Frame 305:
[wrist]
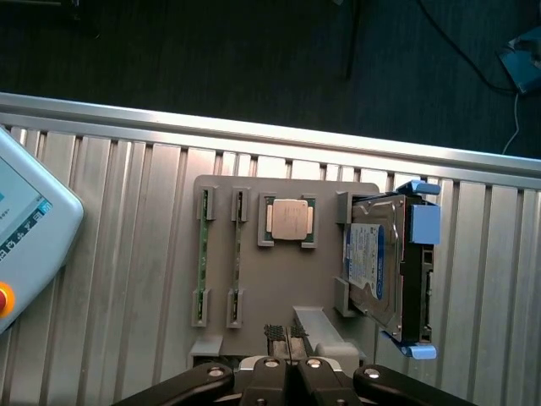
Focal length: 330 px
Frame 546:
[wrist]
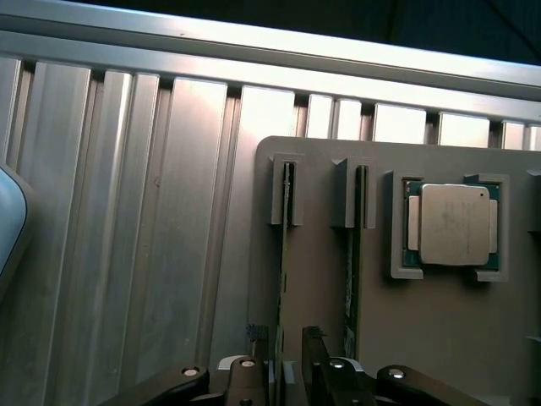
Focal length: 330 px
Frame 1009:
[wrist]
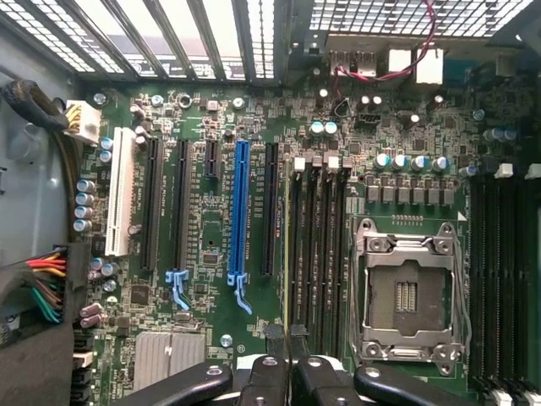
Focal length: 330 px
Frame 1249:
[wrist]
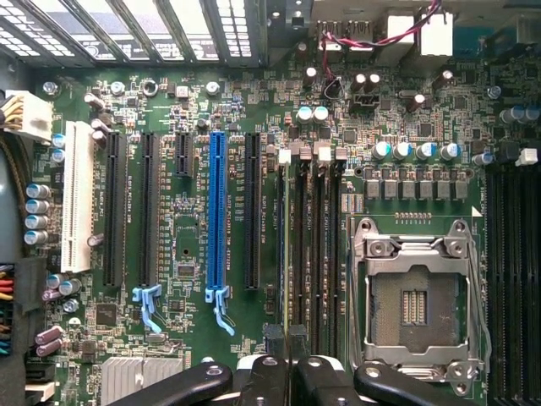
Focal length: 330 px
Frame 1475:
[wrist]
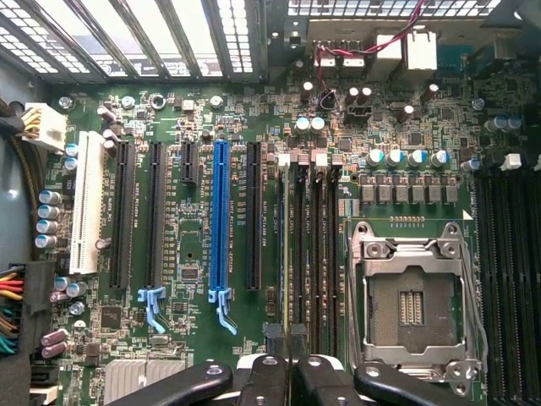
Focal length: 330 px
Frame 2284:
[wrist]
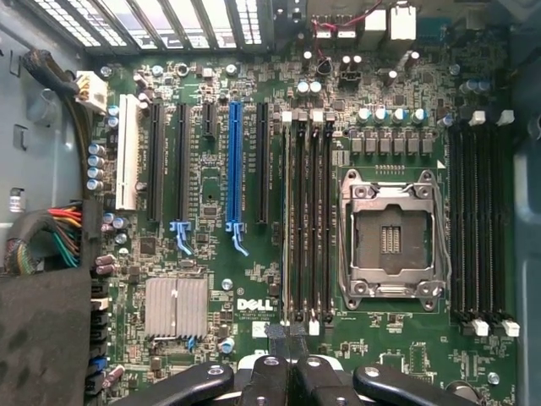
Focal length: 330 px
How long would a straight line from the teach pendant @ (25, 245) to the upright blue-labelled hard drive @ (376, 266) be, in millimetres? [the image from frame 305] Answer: 337 millimeters.
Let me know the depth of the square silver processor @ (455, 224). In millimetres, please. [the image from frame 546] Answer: 174 millimeters.
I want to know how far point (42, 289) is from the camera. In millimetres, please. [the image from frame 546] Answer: 185 millimeters.
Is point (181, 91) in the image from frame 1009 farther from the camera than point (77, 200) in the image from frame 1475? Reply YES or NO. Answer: YES.
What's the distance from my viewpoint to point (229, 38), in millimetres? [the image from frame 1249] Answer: 171 millimeters.
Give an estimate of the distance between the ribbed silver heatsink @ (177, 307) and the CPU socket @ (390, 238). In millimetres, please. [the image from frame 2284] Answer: 166 millimeters.
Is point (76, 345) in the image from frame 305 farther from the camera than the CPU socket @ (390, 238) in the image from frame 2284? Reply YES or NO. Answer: YES.
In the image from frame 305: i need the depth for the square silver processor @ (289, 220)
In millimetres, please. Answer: 357 millimeters.
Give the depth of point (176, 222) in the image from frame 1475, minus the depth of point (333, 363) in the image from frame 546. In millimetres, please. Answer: 104 millimeters.
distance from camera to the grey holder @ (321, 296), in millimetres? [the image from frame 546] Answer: 183 millimeters.
